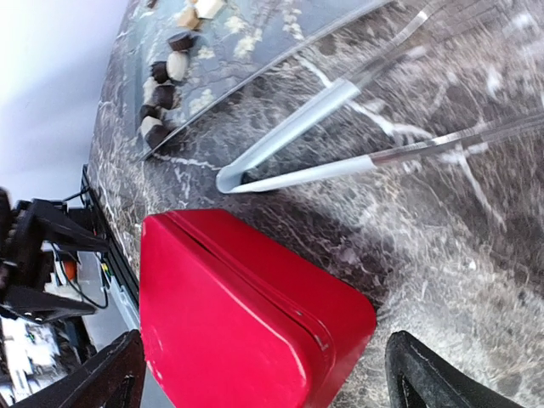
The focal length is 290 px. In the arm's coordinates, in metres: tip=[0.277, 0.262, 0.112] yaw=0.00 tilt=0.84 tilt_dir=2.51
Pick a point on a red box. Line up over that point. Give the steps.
Red box: at (248, 326)
Spot straight below the gripper: (373, 289)
Offset right in the picture: about -0.038 m
Offset up in the picture: about -0.011 m
Picture right, in the arm's axes = (cos(yaw), sin(yaw)) = (cos(0.00), sin(0.00)) = (1.000, 0.000)
Picture up, in the arm's axes = (-sin(yaw), cos(yaw)) = (0.000, 1.000)
Move = offset right * picture right + offset up * picture up = -0.038 * (1.000, 0.000) + (-0.011) * (0.000, 1.000) = (-0.038, -0.011) m
Goal = tip + move = (0.277, 0.262) + (-0.038, -0.011) = (0.239, 0.251) m
Distance to move = sqrt((-0.038)^2 + (-0.011)^2) = 0.040 m
Lined up before the move (within 0.02 m)? 0.040 >= 0.02, so no
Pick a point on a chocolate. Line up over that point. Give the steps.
Chocolate: at (159, 74)
Spot straight below the gripper: (373, 289)
Offset right in the picture: about -0.233 m
Offset up in the picture: about 0.210 m
Picture right, in the arm's axes = (cos(yaw), sin(yaw)) = (cos(0.00), sin(0.00)) = (1.000, 0.000)
Picture up, in the arm's axes = (-sin(yaw), cos(yaw)) = (0.000, 1.000)
Move = offset right * picture right + offset up * picture up = -0.233 * (1.000, 0.000) + 0.210 * (0.000, 1.000) = (-0.233, 0.210) m
Goal = tip + move = (0.277, 0.262) + (-0.233, 0.210) = (0.044, 0.472) m
Distance to move = sqrt((-0.233)^2 + 0.210^2) = 0.314 m
Lined up before the move (within 0.02 m)? 0.314 >= 0.02, so no
